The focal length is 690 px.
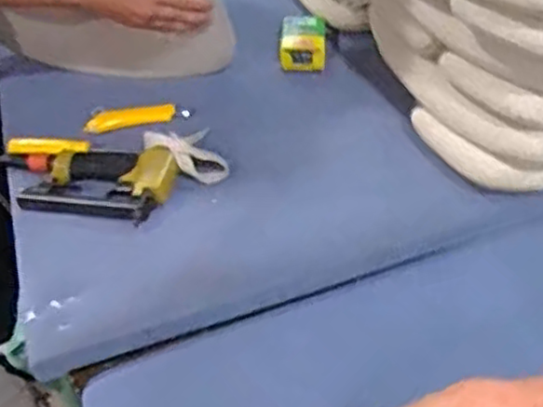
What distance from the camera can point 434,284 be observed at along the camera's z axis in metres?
0.913

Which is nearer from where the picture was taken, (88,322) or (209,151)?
(88,322)

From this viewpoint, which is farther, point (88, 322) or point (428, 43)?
point (428, 43)

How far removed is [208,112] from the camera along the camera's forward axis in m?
1.106

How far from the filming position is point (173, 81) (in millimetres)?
1139

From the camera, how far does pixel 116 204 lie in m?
0.948

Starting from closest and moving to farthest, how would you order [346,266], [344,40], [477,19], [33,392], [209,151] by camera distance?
[477,19] < [346,266] < [209,151] < [344,40] < [33,392]

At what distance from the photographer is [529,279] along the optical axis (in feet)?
3.042

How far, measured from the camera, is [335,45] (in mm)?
1226

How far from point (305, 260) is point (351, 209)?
0.393ft

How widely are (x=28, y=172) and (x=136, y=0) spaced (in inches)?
11.48

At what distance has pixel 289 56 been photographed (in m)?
1.179

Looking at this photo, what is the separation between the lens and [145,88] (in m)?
1.141

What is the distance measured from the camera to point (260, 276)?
871mm

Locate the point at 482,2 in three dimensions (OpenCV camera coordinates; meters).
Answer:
(0.248, -0.236, 0.784)

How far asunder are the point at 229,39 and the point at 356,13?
10.33 inches

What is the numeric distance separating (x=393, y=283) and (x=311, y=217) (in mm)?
144

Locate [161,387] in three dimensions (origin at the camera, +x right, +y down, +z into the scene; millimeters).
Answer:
(-132, 223, 857)

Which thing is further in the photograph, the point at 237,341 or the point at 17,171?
the point at 17,171

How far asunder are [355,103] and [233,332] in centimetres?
45.6

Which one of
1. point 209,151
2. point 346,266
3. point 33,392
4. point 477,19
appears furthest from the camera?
point 33,392

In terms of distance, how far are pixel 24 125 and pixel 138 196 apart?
36.9 centimetres

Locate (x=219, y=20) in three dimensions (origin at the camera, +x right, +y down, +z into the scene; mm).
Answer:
(-79, -281, 1061)
